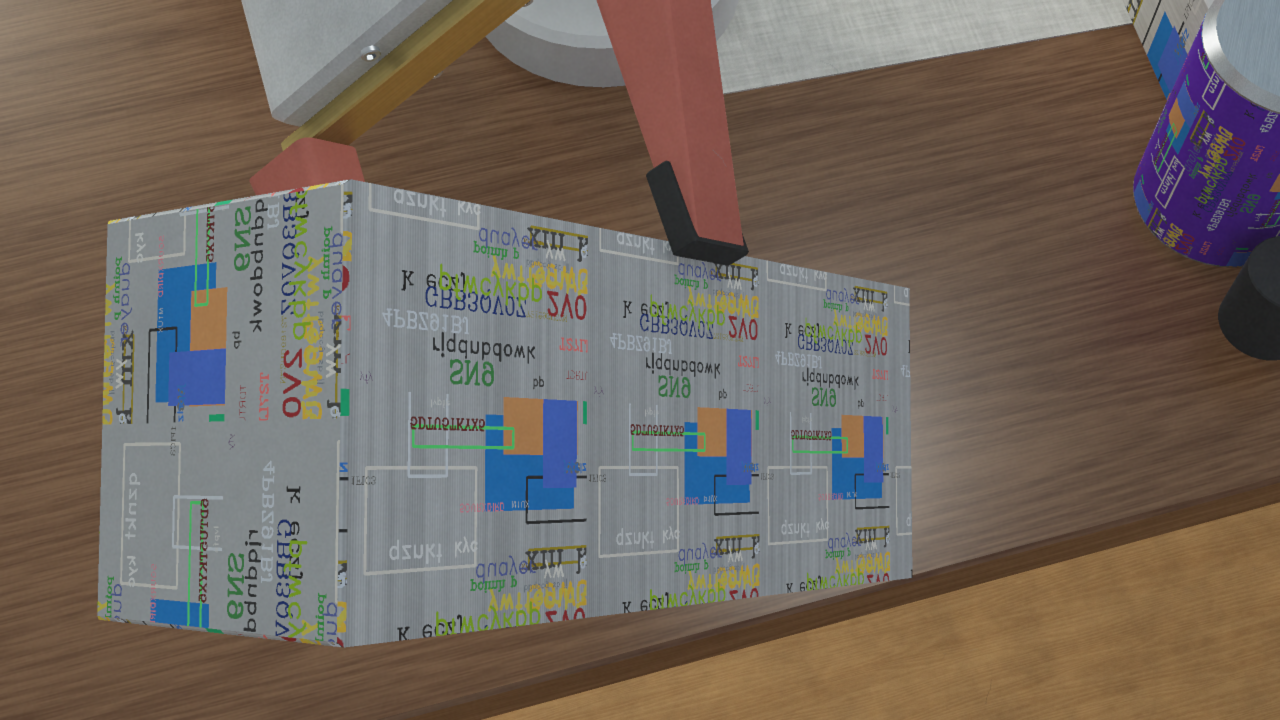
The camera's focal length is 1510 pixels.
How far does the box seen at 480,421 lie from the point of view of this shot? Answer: approximately 26.7 centimetres
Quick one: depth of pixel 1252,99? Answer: approximately 57.8 centimetres
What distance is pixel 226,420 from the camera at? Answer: approximately 26.1 centimetres
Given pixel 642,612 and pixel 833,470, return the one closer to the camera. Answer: pixel 833,470
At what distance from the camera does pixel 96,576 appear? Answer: approximately 60.0 centimetres
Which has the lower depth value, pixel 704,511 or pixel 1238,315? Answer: pixel 704,511
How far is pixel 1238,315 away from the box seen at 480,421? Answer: approximately 46.1 centimetres
